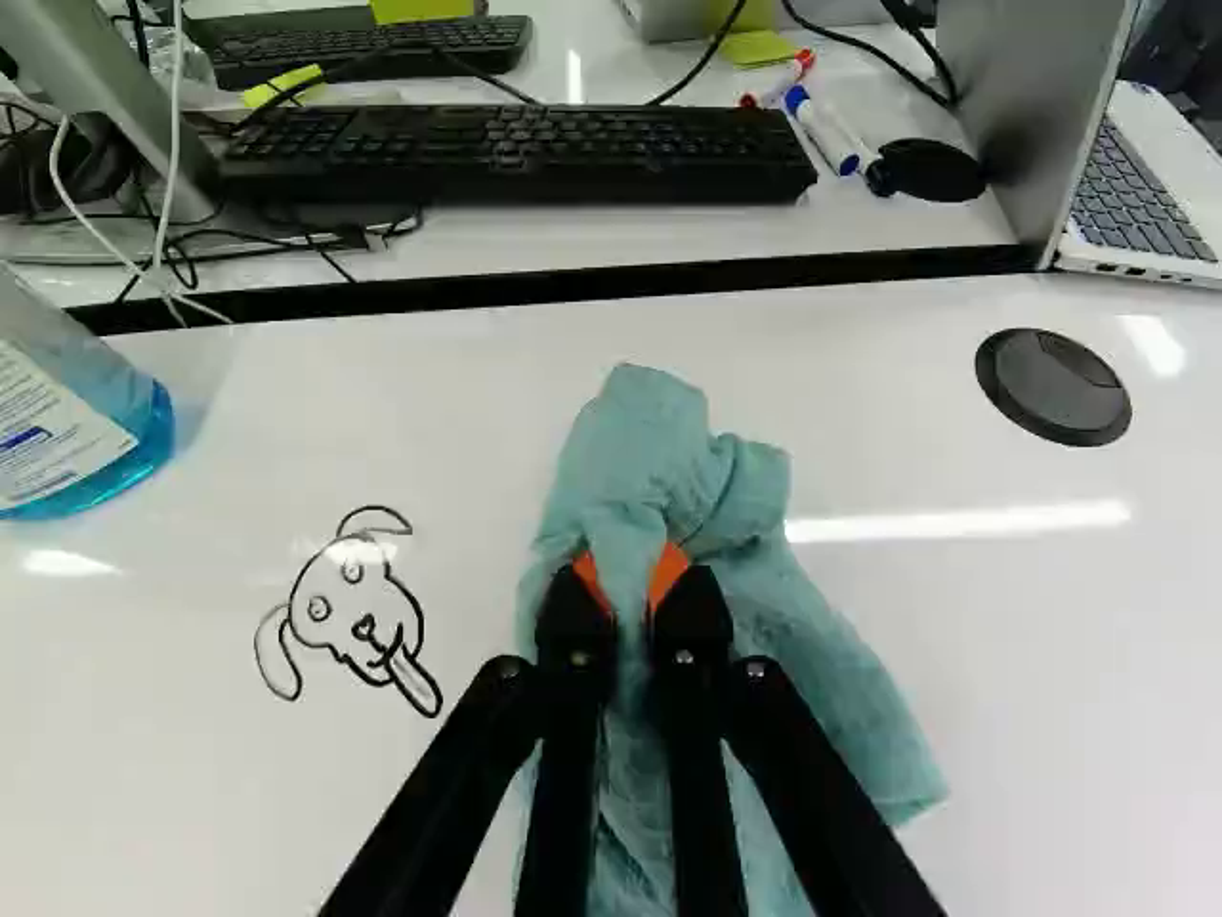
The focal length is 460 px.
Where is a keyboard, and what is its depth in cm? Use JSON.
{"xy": [514, 155], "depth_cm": 32.9}
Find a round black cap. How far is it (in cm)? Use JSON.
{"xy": [1051, 384], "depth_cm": 27.2}
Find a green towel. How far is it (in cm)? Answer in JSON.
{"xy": [661, 449], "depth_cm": 16.6}
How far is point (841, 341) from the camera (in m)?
0.291
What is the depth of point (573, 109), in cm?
36.8
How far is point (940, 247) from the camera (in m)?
0.327
